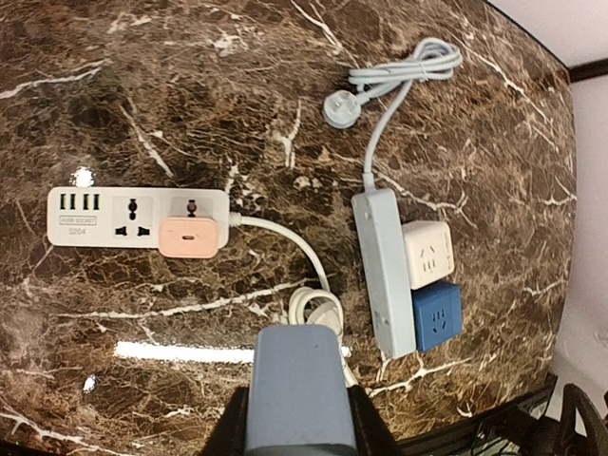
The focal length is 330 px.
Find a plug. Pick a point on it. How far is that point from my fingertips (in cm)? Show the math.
Where the fingertips would meet: at (303, 402), depth ~ 9.2 cm
Plug: at (427, 239), depth ~ 29.8 cm
Ahead = object depth - fingertip depth = 29.8 - 9.2 = 20.6 cm
Right of the fingertips ~ 12.5 cm
Down from the fingertips ~ -4.4 cm
Total distance = sqrt(ahead**2 + right**2 + down**2) = sqrt(20.6**2 + 12.5**2 + (-4.4)**2) = 24.5 cm
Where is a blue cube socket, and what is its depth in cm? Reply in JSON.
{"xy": [438, 308], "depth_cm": 30.6}
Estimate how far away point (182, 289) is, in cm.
28.5
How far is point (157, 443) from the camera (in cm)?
28.0
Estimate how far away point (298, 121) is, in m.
0.310
